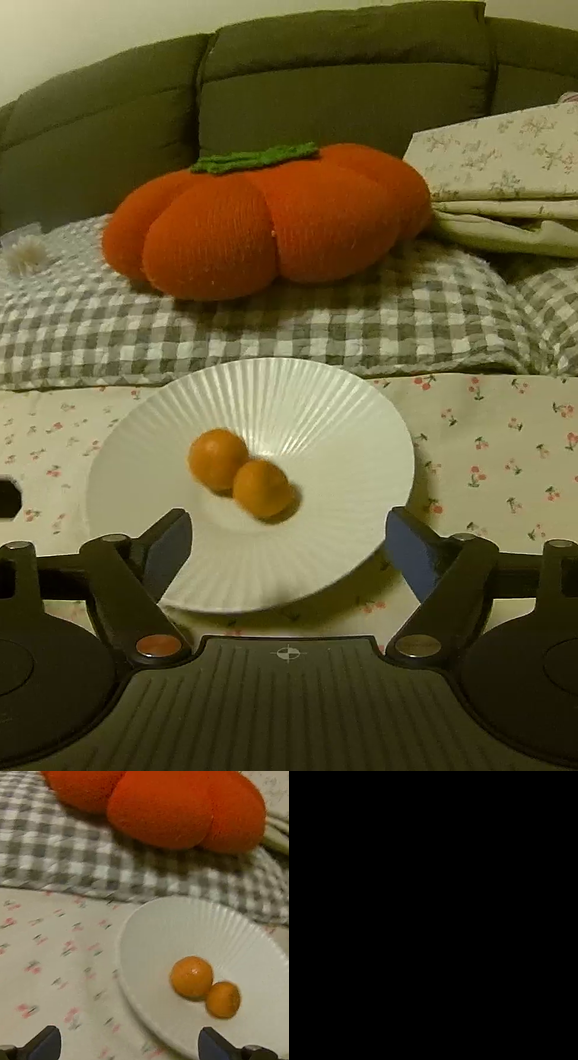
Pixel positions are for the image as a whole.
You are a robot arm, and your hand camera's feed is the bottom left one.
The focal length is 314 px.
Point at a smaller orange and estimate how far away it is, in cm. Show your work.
Pixel: (223, 1000)
Opposite edges: (223, 981), (223, 1019)
Size in pixels = 1019 − 981 = 38 px
Real size ≈ 3.8 cm
Distance from the camera = focal length × real size ÷ size in pixels = 314 × 3.8 ÷ 38 = 31.4 cm
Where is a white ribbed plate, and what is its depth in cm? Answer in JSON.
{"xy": [252, 945], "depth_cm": 35.9}
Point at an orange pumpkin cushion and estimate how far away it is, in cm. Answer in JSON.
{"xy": [155, 789], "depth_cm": 32.4}
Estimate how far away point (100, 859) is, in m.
0.367
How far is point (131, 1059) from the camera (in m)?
0.259
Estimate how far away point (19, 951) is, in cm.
30.0
